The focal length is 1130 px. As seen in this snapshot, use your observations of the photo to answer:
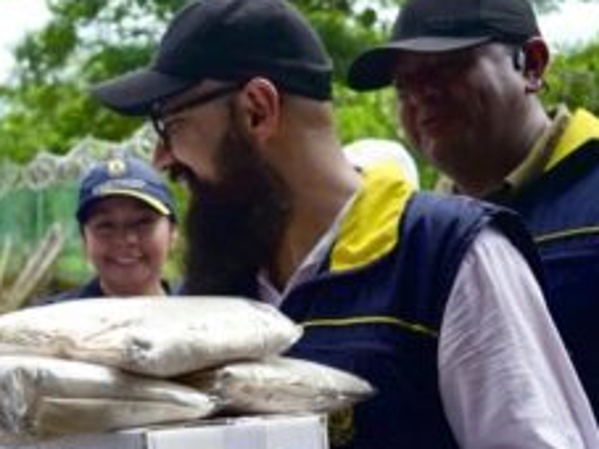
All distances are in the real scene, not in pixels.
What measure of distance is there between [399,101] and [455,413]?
1083mm

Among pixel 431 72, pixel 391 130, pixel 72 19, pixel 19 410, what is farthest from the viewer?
pixel 72 19

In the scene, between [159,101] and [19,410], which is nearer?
[19,410]

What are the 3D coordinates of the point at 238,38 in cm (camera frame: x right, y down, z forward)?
(-10, -31, 191)

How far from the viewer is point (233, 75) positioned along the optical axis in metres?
1.91

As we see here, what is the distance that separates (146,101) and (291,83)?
0.25m

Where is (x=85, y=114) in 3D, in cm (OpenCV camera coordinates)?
(-507, -262, 2659)

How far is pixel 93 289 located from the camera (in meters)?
4.57

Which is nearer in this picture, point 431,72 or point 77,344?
point 77,344

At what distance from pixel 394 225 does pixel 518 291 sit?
8.5 inches

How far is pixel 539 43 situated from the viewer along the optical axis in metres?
2.57

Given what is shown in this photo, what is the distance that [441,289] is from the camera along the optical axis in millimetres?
1727

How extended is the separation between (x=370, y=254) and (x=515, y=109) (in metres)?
0.83

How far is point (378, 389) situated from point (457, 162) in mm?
907

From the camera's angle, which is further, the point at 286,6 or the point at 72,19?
the point at 72,19

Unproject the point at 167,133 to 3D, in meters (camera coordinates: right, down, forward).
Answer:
(-0.24, -0.16, 2.01)

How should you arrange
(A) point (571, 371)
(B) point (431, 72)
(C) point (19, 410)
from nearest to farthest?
(C) point (19, 410)
(A) point (571, 371)
(B) point (431, 72)

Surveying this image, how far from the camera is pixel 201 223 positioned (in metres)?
2.01

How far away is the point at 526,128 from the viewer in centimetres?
250

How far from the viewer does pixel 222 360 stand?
1.54 metres

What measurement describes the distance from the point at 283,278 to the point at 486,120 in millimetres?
669

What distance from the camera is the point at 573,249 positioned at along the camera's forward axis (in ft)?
7.44

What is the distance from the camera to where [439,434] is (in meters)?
1.75
